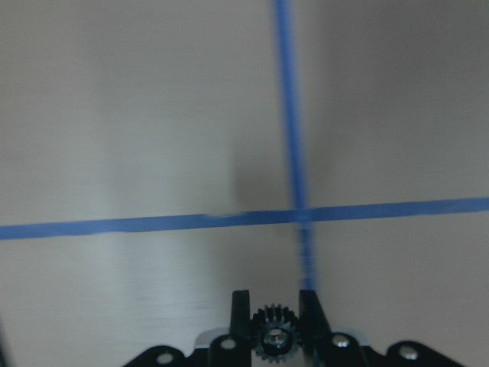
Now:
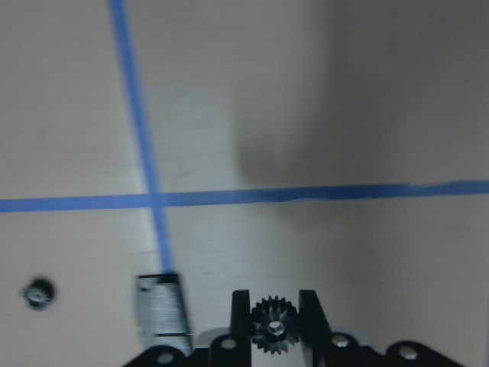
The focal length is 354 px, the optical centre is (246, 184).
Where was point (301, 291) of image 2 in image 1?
on the gripper
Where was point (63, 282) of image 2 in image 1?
out of view
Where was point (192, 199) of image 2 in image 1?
[48, 230]
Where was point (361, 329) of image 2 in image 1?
hidden
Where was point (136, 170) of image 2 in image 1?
out of view
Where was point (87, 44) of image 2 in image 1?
out of view
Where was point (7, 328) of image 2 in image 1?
out of view
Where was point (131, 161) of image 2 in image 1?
out of view
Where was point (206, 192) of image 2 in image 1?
[61, 222]
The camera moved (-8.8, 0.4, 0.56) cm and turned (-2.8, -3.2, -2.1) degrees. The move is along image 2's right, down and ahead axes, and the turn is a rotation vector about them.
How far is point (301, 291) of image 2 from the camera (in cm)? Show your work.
Same point in image 1: it moves with the camera, so can't triangulate
Depth ≈ 15.4 cm
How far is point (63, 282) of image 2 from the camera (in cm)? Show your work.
Same point in image 1: out of view, so can't triangulate
Depth ≈ 27.3 cm
